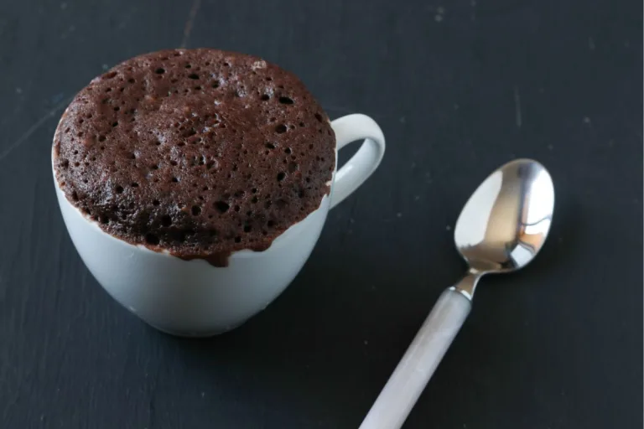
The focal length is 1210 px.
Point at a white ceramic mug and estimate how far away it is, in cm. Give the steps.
Pixel: (205, 282)
Edge pixels: (116, 300), (381, 159)
Span in the image = √((381 - 116)² + (300 - 159)²) = 300 px
Actual span ≈ 8.9 cm
Distance = focal length × actual span / span in the image = 1210 × 8.9 / 300 = 35.9 cm
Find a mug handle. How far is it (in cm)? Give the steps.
Pixel: (360, 157)
Edge pixels: (332, 208), (365, 115)
Span in the image = √((365 - 332)² + (208 - 115)²) = 99 px
Actual span ≈ 3.2 cm
Distance = focal length × actual span / span in the image = 1210 × 3.2 / 99 = 39.1 cm
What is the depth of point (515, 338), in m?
0.409
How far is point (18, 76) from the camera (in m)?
0.461
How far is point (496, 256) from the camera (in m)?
0.423
